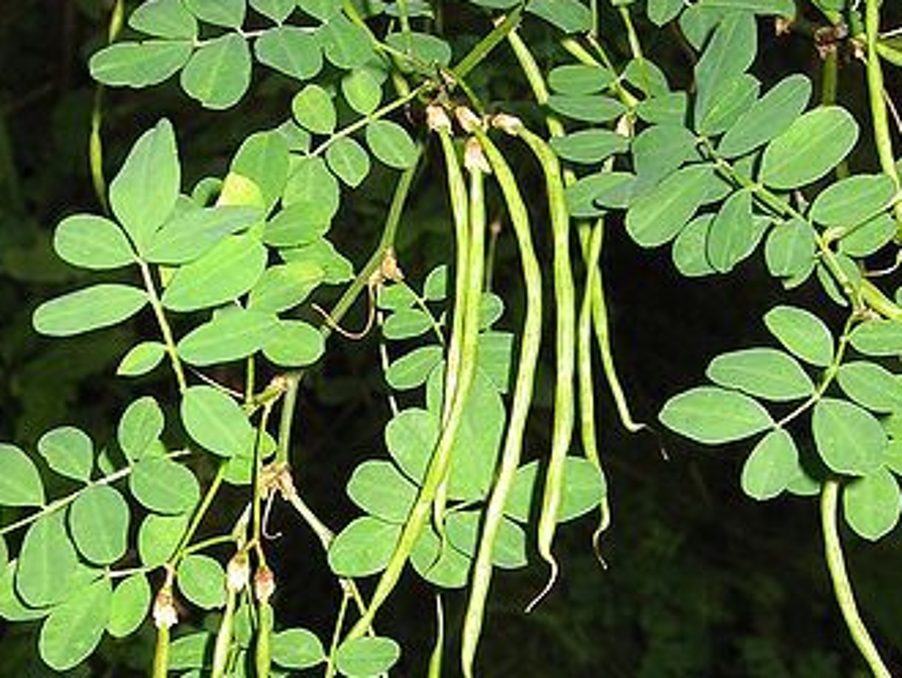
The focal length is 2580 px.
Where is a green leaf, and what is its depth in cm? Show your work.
Position in the image: (148, 184)
Opposite edges: (138, 250), (162, 121)
Size in the image = √((162 - 138)² + (250 - 121)²) = 131 px
Actual size ≈ 1.8 cm
Distance = focal length × actual size / size in the image = 2580 × 1.8 / 131 = 35.5 cm
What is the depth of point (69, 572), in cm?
36.8
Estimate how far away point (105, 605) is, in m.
0.369
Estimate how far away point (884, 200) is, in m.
0.366
